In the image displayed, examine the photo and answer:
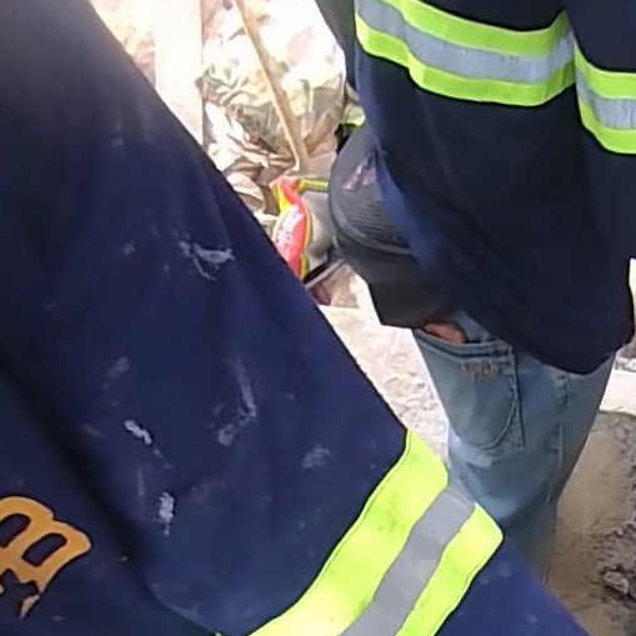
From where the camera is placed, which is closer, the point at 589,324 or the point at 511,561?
the point at 511,561

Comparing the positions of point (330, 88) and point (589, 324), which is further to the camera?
point (330, 88)

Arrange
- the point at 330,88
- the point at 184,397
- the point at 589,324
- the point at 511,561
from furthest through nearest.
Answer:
the point at 330,88
the point at 589,324
the point at 511,561
the point at 184,397

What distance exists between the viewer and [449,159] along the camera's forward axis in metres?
0.55

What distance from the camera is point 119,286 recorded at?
0.674 ft

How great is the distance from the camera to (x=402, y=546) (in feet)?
0.73

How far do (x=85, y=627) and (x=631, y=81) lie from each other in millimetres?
384

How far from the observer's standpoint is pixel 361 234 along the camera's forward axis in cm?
68.9

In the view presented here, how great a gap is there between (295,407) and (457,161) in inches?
14.52

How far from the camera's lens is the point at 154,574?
229mm

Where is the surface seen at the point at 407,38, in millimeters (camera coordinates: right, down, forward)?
(64, -173, 508)

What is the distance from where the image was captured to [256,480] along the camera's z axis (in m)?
0.21

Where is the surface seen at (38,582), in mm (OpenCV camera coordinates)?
(-75, 75, 215)

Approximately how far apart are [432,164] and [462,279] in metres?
0.11

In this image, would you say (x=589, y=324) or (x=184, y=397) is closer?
(x=184, y=397)

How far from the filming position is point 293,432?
221mm

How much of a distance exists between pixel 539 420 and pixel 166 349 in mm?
575

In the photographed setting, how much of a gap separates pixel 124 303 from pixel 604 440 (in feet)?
4.79

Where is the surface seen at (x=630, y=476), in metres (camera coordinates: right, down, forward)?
(0.663, 0.333, 1.428)

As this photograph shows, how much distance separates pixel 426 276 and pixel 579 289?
0.14 meters

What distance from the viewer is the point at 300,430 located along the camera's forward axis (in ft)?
0.73

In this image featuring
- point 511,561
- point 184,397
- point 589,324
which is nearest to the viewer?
point 184,397

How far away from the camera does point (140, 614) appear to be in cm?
24.0
